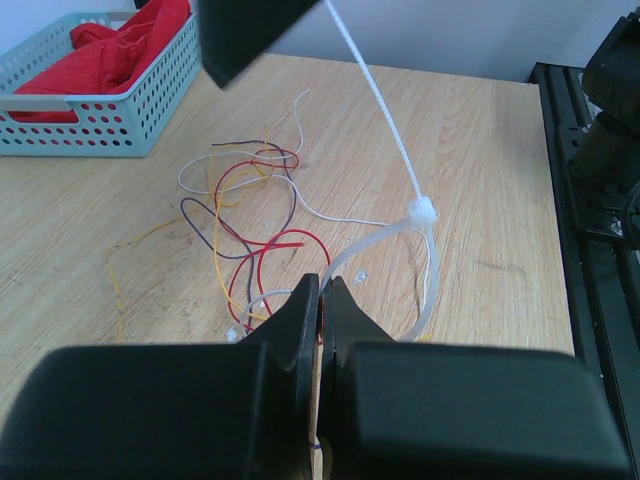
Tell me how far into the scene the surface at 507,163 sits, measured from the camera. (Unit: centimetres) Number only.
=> 45.2
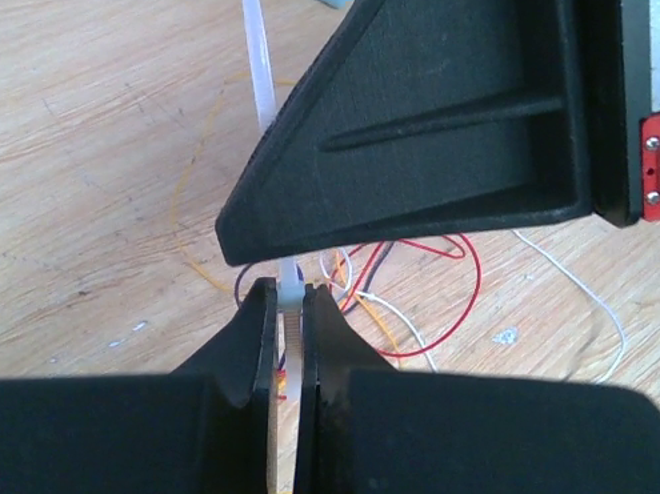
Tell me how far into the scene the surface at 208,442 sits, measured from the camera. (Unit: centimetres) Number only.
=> 3.6
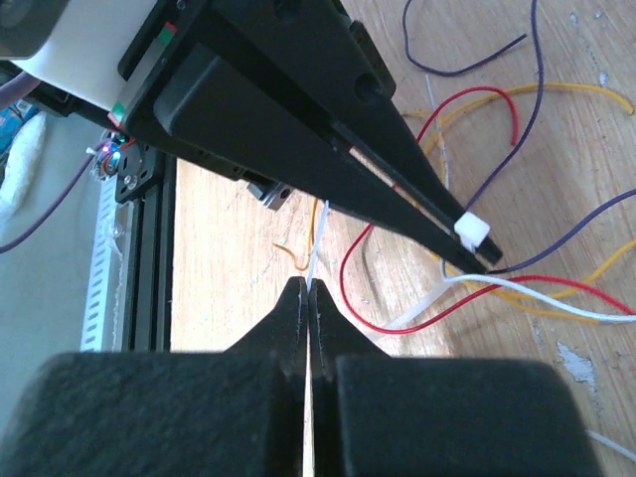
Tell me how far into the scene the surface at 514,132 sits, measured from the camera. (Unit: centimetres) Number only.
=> 18.2
